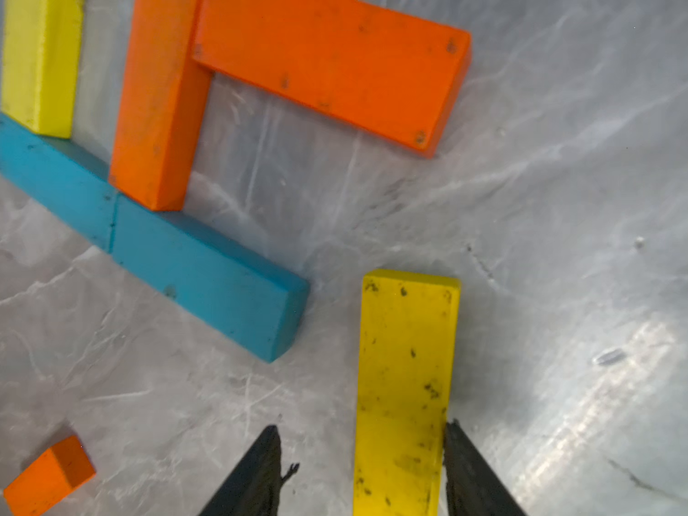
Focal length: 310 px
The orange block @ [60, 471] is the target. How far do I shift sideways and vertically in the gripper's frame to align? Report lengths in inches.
7.2 in to the left, 3.8 in down

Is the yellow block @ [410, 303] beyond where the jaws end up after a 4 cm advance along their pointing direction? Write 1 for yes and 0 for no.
0

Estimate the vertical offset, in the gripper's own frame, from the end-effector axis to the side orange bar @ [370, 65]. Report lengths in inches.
3.8 in up

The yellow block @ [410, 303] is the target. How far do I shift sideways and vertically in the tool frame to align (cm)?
1.4 cm to the right, 3.7 cm up

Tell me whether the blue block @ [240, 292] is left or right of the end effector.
left

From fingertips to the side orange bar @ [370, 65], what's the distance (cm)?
about 10.5 cm

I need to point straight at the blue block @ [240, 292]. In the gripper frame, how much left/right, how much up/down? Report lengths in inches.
1.8 in to the left, 1.1 in up

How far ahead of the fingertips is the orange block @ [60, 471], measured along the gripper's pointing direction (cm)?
about 5.0 cm

